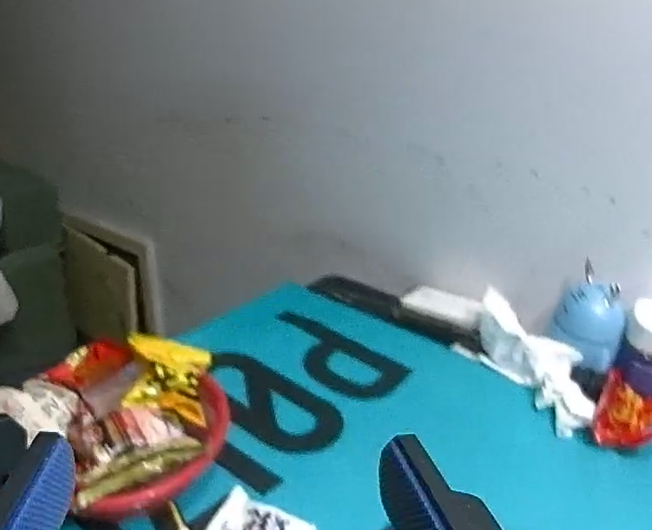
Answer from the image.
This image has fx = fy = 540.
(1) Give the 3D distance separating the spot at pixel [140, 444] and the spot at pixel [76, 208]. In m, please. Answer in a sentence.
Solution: A straight line from the spot at pixel [140, 444] to the spot at pixel [76, 208] would be 1.030 metres long.
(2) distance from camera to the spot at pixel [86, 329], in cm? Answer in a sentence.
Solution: Seen from the camera, the spot at pixel [86, 329] lies at a depth of 126.2 centimetres.
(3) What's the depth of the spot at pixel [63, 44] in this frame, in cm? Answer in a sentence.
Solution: The z-distance from the camera to the spot at pixel [63, 44] is 101.4 centimetres.
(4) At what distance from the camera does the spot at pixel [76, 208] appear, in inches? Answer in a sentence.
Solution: The spot at pixel [76, 208] appears at a camera distance of 46.8 inches.
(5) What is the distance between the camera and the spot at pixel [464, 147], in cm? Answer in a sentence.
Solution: Along the camera's viewing axis, the spot at pixel [464, 147] is 59.4 centimetres out.
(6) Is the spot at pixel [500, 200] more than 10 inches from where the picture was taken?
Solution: Yes.
